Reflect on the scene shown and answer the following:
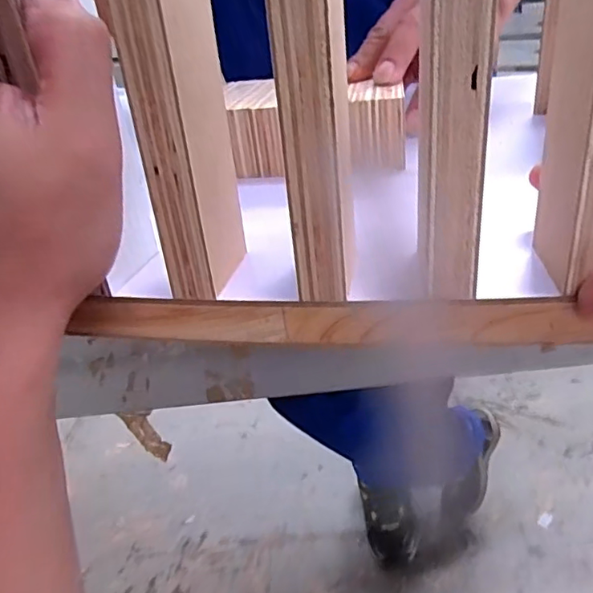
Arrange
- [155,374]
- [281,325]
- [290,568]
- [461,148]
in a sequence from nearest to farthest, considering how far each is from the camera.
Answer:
[461,148] < [281,325] < [155,374] < [290,568]

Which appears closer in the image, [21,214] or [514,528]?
[21,214]

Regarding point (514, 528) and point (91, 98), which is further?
point (514, 528)

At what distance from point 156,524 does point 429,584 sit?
0.599m

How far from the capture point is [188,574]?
1.104m

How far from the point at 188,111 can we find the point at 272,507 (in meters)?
1.183

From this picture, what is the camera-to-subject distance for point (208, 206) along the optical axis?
0.652ft

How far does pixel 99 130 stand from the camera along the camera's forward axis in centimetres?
17.3

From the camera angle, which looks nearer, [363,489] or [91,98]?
[91,98]

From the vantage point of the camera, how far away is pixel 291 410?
3.029 feet

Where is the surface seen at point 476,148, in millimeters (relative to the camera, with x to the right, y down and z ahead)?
(55, -45, 166)

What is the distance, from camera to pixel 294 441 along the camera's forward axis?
1.370m

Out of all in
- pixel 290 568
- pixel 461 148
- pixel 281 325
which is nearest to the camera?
pixel 461 148

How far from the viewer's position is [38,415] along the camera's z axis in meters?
0.198

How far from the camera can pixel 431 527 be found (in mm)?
1066

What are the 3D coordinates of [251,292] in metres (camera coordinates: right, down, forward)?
(-0.017, -0.002, 0.215)

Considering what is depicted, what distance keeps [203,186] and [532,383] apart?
146.7cm

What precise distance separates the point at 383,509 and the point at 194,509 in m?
0.445

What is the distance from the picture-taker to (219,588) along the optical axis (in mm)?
1076

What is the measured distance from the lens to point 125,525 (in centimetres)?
123.6

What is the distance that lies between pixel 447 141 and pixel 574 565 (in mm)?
1116

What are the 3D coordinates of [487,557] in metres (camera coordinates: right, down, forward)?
(0.366, 0.499, 1.050)

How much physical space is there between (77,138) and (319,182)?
0.074m
